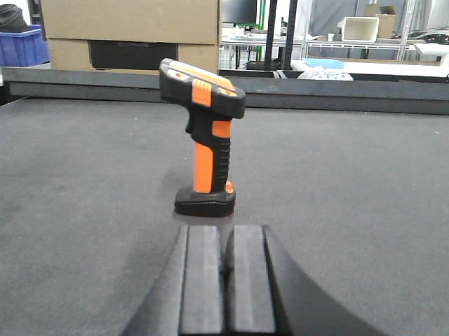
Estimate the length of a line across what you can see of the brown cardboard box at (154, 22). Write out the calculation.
Real size: about 46.8 cm
Opposite edges: (44, 22), (219, 22)
Size in pixels = 219 - 44 = 175 px
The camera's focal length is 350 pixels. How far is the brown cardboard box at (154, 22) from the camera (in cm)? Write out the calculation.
Distance = focal length * real size / size in pixels = 350 * 46.8 / 175 = 93.6 cm
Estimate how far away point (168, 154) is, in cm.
63.0
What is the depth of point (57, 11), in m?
0.93
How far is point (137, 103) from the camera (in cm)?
98.0
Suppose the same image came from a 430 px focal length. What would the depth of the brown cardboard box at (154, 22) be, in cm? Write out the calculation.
Distance = focal length * real size / size in pixels = 430 * 46.8 / 175 = 115.0 cm
